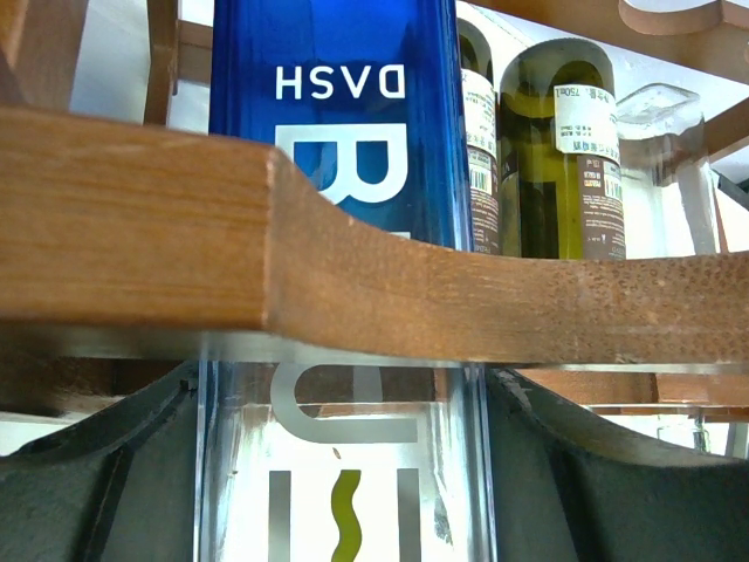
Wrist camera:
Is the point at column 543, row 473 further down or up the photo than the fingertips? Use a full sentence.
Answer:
The point at column 543, row 473 is further down in the photo.
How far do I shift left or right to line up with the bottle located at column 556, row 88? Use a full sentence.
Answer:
Relative to the jaws, the side-to-side position of the bottle located at column 556, row 88 is 0.130 metres to the right.
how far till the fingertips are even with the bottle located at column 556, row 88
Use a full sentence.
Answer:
The remaining forward travel before the fingers are even with the bottle located at column 556, row 88 is 0.209 metres.
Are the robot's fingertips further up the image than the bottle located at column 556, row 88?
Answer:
No.
